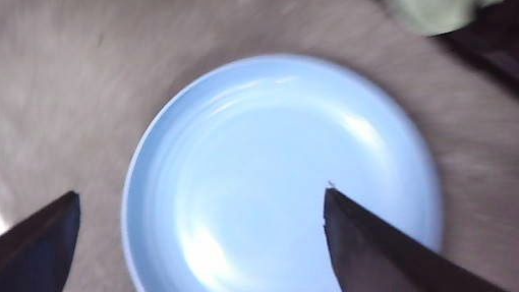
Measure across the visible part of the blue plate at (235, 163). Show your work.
True size ≈ 19.6 cm
Edges: (124, 197), (439, 197)
Apparent size = 439 − 124 = 315 px
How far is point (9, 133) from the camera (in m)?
0.39
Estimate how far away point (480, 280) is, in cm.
7.8
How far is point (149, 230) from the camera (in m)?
0.31
